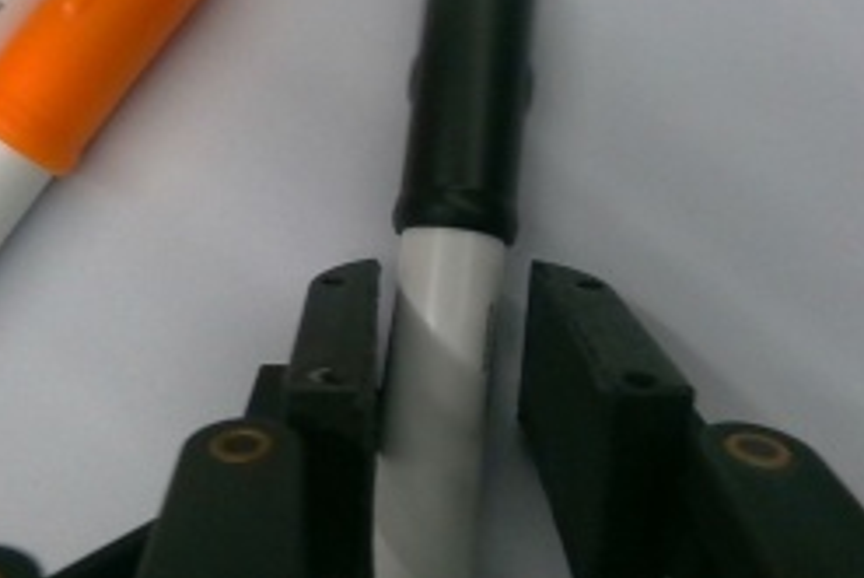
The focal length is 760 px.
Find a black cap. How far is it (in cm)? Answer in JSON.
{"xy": [470, 71], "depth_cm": 10.7}
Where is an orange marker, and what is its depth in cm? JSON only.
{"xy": [82, 19], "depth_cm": 10.6}
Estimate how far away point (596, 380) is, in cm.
7.1
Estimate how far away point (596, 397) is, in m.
0.071
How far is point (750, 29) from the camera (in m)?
0.117
